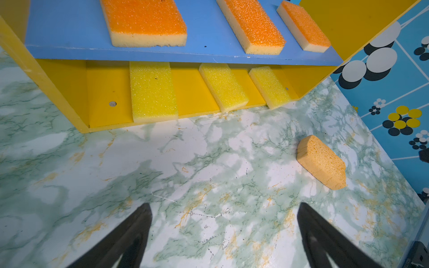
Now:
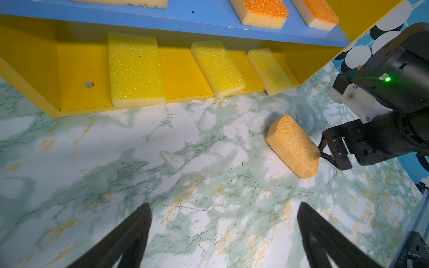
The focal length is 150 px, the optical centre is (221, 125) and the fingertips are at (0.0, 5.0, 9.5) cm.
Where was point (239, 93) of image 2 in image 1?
[243, 107]
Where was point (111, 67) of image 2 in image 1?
[132, 88]
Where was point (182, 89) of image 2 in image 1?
[191, 106]
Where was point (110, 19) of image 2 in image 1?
[141, 57]
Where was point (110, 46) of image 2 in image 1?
[131, 71]
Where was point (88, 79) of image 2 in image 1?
[112, 99]
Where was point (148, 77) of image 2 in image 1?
[163, 97]
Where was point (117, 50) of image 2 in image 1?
[137, 73]
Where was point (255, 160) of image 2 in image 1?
[258, 170]
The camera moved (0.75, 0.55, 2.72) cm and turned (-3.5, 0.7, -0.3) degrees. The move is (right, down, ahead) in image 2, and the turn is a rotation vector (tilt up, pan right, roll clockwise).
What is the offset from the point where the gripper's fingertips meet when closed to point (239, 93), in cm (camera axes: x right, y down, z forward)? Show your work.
Match in image 1: (243, 107)
Lens distortion: small
With the camera's turn undone = (243, 107) rotated by (3.5, -0.7, 0.3) degrees = (241, 98)
Parallax in y = 98 - 93 = 5 px, too small to triangulate
Estimated depth ≈ 32.8 cm
Right of the camera ≈ 4.0 cm
Down from the camera ≈ -6.7 cm
Offset = (right, down, depth) - fingertips = (4.0, -6.7, 32.8) - (0.0, 5.0, 9.5) = (4.0, -11.7, 23.3) cm
If I closed now, would that point be between the fingertips? no
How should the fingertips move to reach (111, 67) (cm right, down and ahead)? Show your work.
Match in image 1: (132, 88)
Lens distortion: small
With the camera's turn undone = (132, 88) rotated by (3.5, -0.7, 0.3) degrees = (128, 77)
Parallax in x = 128 - 111 = 17 px
Pixels from centre = 128 - 221 = -93 px
Depth = (focal length * move right - pixels from centre * move ahead) / parallax = (150 * 0.75 - (-93) * 2.72) / 17 = (112.5 - (-252.96)) / 17 = 365.46 / 17 = 21.5 cm
Right of the camera ≈ -15.8 cm
Down from the camera ≈ -7.9 cm
Offset = (right, down, depth) - fingertips = (-15.8, -7.9, 21.5) - (0.0, 5.0, 9.5) = (-15.8, -12.9, 12.0) cm
If I closed now, would that point be between the fingertips? no
